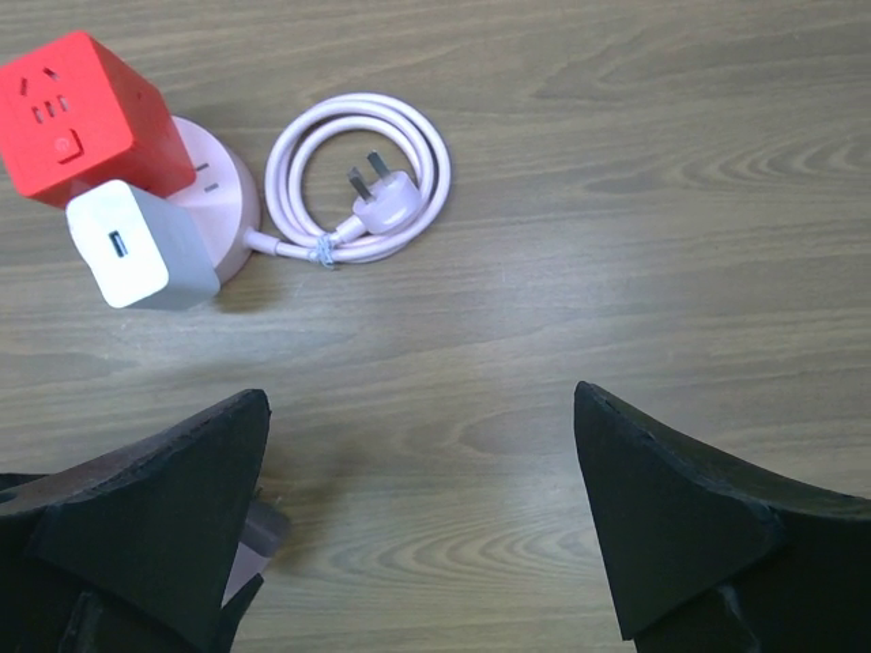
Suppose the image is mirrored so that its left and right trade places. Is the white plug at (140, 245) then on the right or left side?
right
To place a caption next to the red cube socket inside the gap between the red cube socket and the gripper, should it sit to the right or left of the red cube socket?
right
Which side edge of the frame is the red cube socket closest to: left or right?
left
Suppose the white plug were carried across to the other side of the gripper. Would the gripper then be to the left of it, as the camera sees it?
yes
